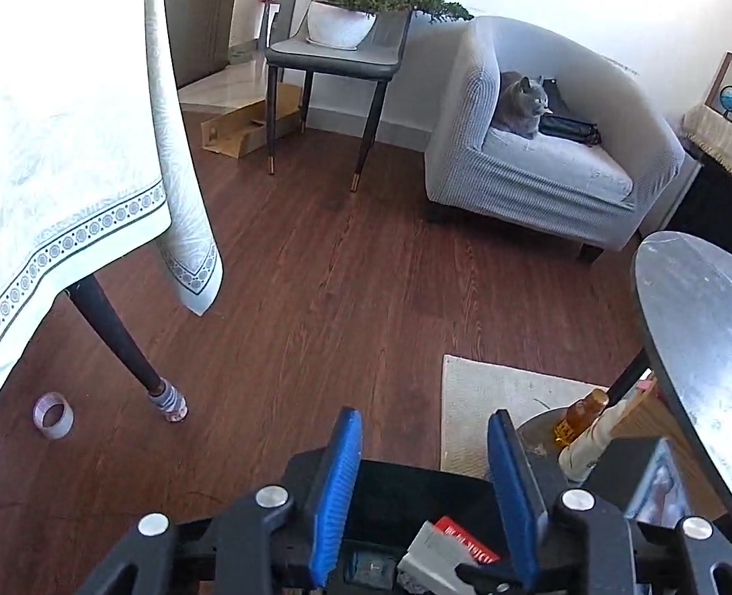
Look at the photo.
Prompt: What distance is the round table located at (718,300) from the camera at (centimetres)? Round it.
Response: 30

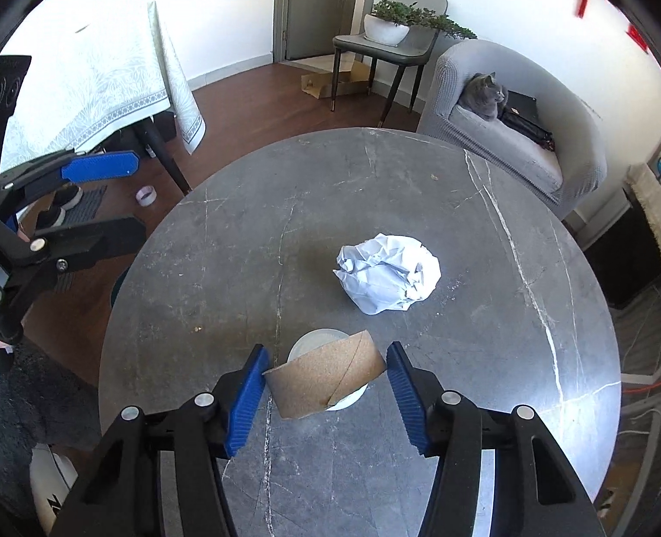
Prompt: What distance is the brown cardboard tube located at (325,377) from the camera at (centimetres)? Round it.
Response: 9

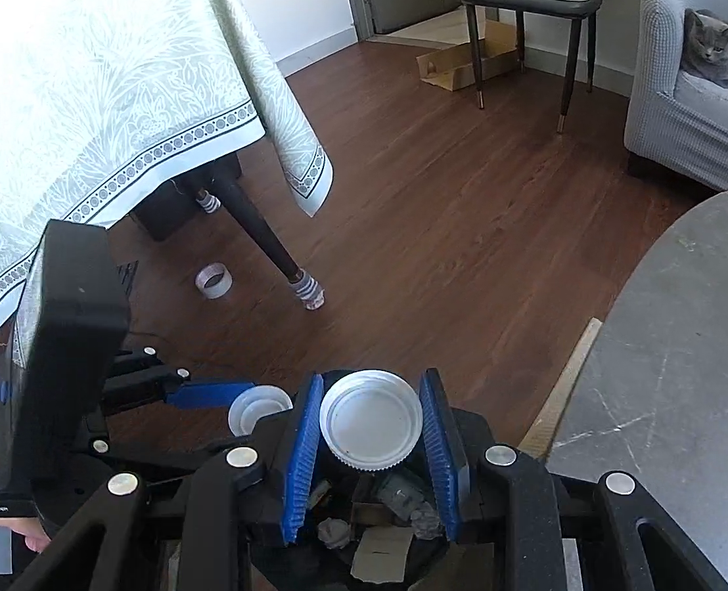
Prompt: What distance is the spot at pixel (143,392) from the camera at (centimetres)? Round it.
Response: 19

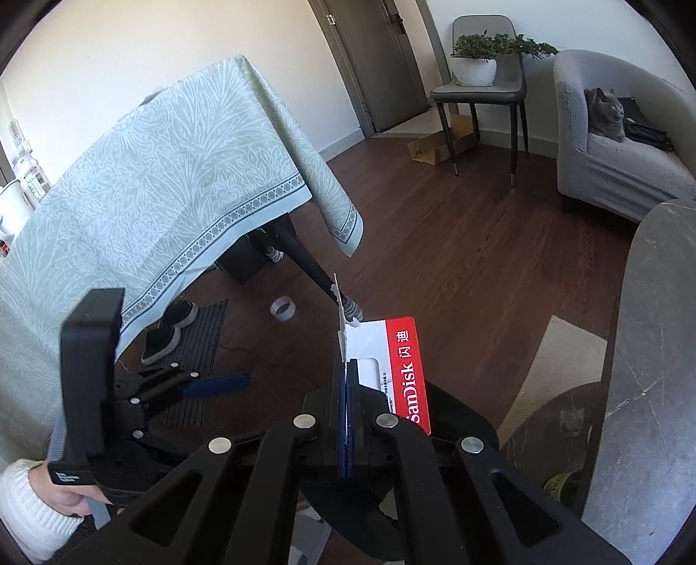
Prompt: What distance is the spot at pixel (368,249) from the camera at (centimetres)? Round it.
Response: 101

